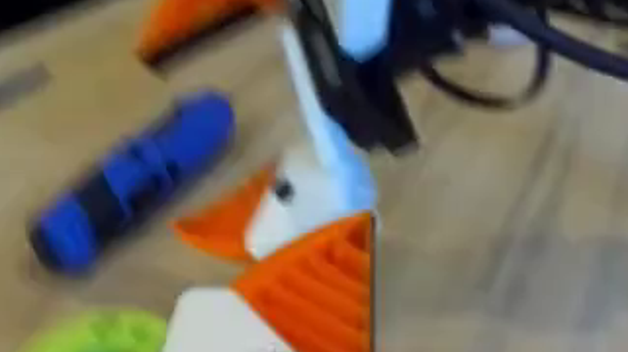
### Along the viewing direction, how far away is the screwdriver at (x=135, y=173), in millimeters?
Around 486 millimeters.

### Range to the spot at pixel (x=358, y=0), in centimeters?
Maybe 28.3 centimeters.

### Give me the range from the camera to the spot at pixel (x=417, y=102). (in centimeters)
About 68.0 centimeters from the camera.

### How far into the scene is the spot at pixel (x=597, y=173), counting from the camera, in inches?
Its depth is about 23.0 inches.

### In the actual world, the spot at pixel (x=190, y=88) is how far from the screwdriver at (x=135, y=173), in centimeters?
~21.1 centimeters

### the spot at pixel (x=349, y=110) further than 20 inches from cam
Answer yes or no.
no

